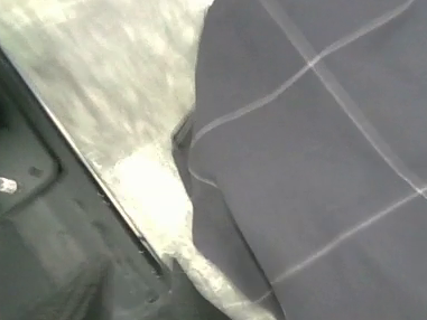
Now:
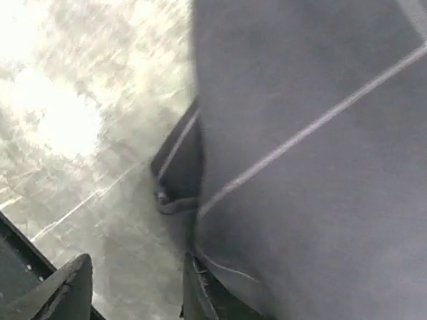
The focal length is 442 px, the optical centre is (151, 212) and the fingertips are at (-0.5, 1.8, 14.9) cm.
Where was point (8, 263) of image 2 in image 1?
[88, 192]
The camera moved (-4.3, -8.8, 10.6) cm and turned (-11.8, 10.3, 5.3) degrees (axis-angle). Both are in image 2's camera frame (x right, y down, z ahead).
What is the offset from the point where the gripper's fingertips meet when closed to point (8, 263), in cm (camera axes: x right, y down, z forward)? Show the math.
Same point in image 1: (88, 192)
Lens distortion: small
With the camera's turn undone = (88, 192) rotated by (11.8, -10.3, -5.3) degrees = (-6, 106)
Shift in y = 106 - 263 = -157 px
Pixels from centre = 106 - 212 = -106 px
Depth = (focal length · move down - pixels from centre · move ahead) / shift = (442 · (-8.8) - (-106) · 10.6) / (-157) = (-3889.6 - (-1123.6)) / (-157) = -2766 / (-157) = 17.6 cm
Right of the camera = (x - centre x) · depth / focal length = (8 - 151) · 17.6 / 442 = -5.7 cm
Down from the camera = (y - centre y) · depth / focal length = (263 - 212) · 17.6 / 442 = 2.0 cm
Offset = (right, down, depth) - fingertips = (-5.7, 2.0, 17.6) - (-0.5, 1.8, 14.9) = (-5.2, 0.2, 2.7) cm
Between the fingers? no
